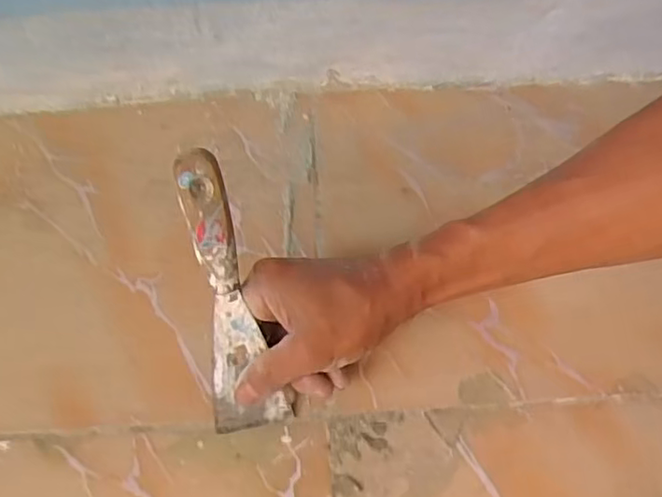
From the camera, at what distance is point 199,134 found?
0.516 meters

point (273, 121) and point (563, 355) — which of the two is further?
point (273, 121)

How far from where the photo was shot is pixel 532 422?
39.6 cm

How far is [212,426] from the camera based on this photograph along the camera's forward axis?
1.314ft

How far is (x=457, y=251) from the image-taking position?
0.352 m

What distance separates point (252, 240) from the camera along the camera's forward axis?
1.533 ft

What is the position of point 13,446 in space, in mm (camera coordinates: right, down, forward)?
(-198, 123, 394)

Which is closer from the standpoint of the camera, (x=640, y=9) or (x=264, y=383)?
(x=264, y=383)

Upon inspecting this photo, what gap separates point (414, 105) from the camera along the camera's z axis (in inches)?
21.15

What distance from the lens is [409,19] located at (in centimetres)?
48.6

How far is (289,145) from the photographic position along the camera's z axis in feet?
1.685

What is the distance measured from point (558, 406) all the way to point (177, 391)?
24.5 centimetres

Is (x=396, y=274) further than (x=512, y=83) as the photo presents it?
No

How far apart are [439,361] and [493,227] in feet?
0.377

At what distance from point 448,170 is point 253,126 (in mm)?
165

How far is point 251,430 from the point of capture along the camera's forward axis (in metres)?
0.396

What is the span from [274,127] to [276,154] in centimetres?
3.0

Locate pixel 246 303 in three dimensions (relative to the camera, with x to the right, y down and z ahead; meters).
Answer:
(-0.051, 0.033, 0.377)

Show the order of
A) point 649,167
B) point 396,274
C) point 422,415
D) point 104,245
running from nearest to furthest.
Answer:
point 649,167 < point 396,274 < point 422,415 < point 104,245

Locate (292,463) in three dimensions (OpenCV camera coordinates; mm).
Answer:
(-23, 131, 387)

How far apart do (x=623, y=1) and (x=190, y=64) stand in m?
0.341

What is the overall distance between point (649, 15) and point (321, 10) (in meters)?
0.258

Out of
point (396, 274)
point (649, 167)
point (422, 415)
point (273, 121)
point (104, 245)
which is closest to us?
point (649, 167)
